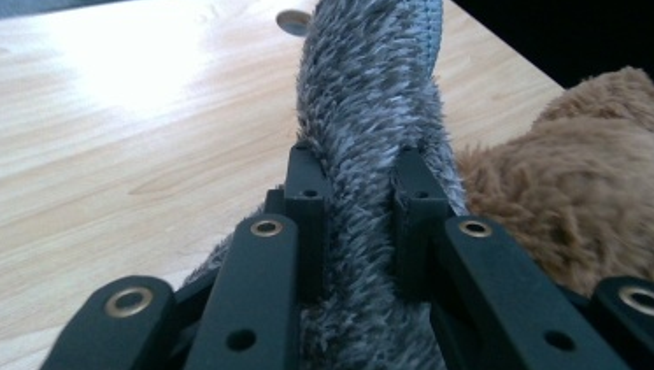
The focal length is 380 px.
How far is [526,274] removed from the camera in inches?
2.48

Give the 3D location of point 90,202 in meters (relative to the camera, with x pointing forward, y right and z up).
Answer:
(0.245, -0.153, -0.011)

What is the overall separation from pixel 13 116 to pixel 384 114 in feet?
0.970

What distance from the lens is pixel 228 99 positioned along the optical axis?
0.323m

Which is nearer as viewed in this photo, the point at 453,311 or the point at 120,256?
the point at 453,311

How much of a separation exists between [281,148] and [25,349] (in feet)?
0.649

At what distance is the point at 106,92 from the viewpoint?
0.298 m

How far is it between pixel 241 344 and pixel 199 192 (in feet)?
0.749

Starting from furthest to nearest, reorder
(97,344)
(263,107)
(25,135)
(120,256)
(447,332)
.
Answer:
1. (263,107)
2. (25,135)
3. (120,256)
4. (447,332)
5. (97,344)

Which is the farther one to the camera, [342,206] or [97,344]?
[342,206]

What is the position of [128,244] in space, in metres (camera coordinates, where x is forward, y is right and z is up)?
(0.235, -0.123, -0.037)

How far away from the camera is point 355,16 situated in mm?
97

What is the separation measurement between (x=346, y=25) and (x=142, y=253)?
0.199 metres

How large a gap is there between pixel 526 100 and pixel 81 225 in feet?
1.442

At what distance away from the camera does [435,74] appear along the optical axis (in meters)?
0.415

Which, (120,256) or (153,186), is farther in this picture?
(153,186)

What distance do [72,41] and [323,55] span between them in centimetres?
32.3

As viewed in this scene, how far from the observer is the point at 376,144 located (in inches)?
3.77

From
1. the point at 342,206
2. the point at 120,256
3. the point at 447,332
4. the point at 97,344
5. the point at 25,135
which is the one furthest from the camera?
the point at 25,135

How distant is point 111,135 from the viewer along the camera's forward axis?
27.7cm

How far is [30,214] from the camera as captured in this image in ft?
0.761

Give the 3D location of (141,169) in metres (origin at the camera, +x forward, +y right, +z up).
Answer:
(0.267, -0.131, 0.011)

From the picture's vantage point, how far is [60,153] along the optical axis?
260mm
